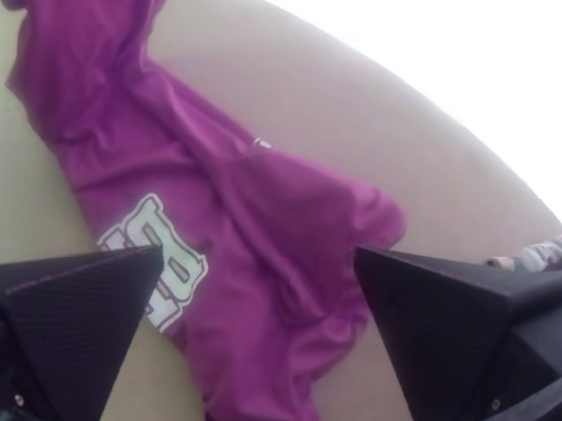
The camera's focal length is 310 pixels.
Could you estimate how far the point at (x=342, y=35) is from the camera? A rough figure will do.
Close to 348 millimetres.
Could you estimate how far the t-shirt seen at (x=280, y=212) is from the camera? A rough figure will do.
Close to 230 millimetres.
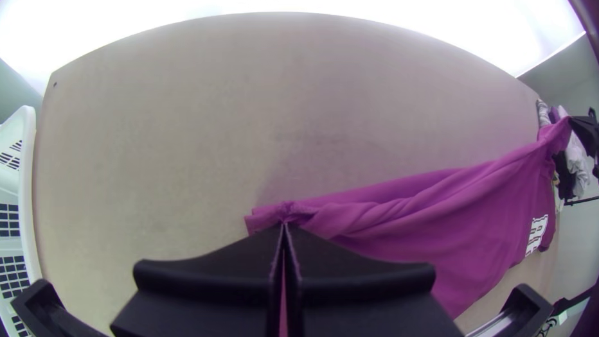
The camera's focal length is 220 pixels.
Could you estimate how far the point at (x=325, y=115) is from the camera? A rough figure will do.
Close to 170 millimetres.
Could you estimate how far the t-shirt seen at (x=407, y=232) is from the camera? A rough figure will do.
Close to 151 millimetres.
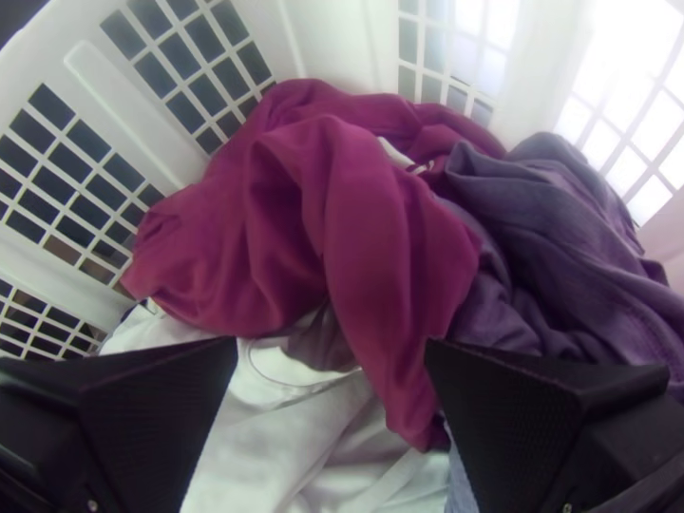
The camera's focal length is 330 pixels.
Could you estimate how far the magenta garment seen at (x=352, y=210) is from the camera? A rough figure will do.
Close to 128 millimetres.
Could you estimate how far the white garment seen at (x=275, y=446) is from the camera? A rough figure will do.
Close to 149 millimetres.
